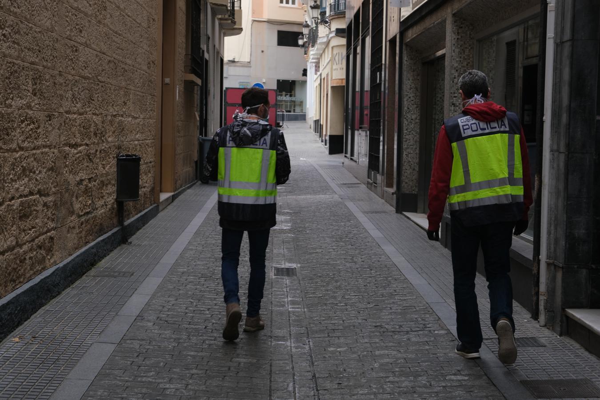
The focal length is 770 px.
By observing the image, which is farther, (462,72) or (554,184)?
(462,72)

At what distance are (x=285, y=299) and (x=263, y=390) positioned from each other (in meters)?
2.33

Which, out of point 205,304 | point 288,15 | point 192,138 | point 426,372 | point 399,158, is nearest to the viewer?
point 426,372

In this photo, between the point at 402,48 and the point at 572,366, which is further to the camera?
the point at 402,48

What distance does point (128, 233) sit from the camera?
9.73m

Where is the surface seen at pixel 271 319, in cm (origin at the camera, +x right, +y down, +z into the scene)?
(-23, 96, 619)

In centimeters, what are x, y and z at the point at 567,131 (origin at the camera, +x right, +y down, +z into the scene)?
(193, -49, 557)

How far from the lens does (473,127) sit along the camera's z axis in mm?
5016

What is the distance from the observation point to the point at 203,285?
23.8ft

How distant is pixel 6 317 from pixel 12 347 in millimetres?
308

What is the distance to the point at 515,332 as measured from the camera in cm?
582

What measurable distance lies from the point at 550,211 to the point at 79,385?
3538 millimetres

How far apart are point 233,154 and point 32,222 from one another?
1932 mm

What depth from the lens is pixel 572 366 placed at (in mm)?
5031

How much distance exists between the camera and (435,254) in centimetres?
918

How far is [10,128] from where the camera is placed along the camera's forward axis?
5.77m

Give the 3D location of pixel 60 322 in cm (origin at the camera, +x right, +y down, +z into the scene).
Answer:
(-183, 93, 589)

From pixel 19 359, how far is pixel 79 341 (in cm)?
49

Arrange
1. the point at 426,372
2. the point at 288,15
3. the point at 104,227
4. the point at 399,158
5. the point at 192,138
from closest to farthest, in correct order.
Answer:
the point at 426,372
the point at 104,227
the point at 399,158
the point at 192,138
the point at 288,15

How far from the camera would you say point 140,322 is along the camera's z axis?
19.3 feet

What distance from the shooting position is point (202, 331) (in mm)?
5727

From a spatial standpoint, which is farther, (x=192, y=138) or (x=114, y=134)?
(x=192, y=138)

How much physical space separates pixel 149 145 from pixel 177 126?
3.05 m
